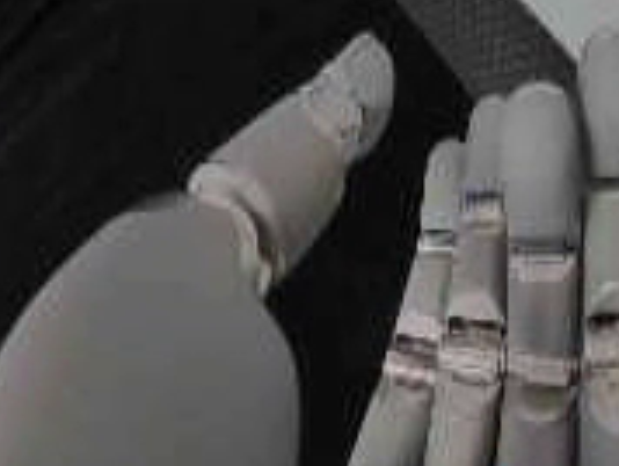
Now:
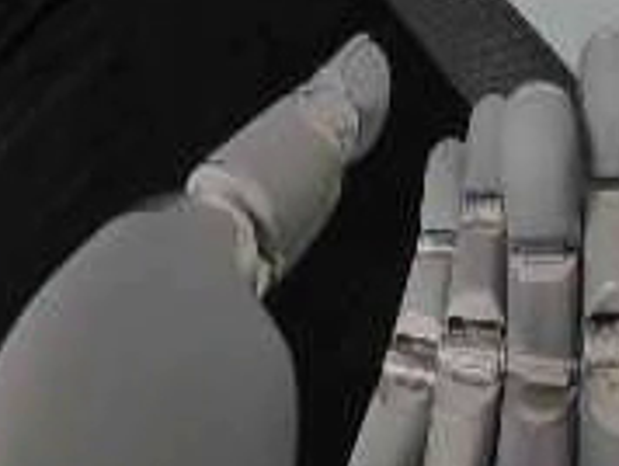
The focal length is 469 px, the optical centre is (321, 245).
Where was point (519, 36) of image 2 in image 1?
[527, 33]
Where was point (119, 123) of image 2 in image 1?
[122, 121]
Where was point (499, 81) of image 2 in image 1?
[505, 79]
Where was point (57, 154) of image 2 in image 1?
[59, 152]
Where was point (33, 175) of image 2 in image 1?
[35, 173]
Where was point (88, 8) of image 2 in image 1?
[91, 6]
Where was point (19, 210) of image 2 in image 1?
[21, 208]
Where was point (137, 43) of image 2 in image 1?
[139, 41]
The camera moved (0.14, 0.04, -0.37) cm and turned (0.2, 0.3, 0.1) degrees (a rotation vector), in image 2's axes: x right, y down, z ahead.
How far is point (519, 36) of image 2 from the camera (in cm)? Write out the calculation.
In image 1: (527, 33)
Lens distortion: too large to triangulate
Estimated depth ≈ 25.0 cm
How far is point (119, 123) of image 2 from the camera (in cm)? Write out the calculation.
In image 1: (122, 121)
Lens distortion: too large to triangulate
Estimated depth ≈ 98.9 cm
